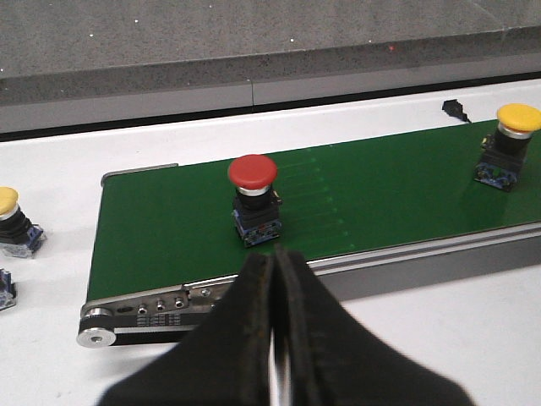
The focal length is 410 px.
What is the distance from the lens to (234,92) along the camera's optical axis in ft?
2.002

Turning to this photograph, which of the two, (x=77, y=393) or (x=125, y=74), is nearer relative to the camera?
(x=77, y=393)

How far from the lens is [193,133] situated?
1.965 ft

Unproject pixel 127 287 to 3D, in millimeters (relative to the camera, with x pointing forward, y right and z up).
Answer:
(336, -116, -83)

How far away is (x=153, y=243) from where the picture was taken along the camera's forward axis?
0.368 meters

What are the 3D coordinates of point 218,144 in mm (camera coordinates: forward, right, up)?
(578, -73, 56)

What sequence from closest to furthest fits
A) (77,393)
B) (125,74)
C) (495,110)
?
(77,393)
(125,74)
(495,110)

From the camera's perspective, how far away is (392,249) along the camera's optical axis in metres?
0.359

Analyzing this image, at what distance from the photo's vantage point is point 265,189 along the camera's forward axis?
1.078 feet

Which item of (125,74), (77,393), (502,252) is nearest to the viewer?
(77,393)

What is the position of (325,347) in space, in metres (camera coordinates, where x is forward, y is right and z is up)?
(0.070, 0.009, -0.027)

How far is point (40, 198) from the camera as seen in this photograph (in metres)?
0.510

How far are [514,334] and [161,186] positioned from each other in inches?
13.93

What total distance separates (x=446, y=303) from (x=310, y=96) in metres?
0.366

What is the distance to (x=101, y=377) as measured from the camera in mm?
351

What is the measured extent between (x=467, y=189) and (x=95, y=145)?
473 millimetres

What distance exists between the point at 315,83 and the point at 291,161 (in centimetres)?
22.5

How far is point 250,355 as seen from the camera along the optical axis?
6.8 centimetres

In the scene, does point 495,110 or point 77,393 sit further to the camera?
point 495,110

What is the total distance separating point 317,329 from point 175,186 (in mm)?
361

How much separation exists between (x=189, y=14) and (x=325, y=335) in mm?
683

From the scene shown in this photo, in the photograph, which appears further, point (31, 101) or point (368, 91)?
point (368, 91)

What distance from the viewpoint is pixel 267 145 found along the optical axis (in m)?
0.573
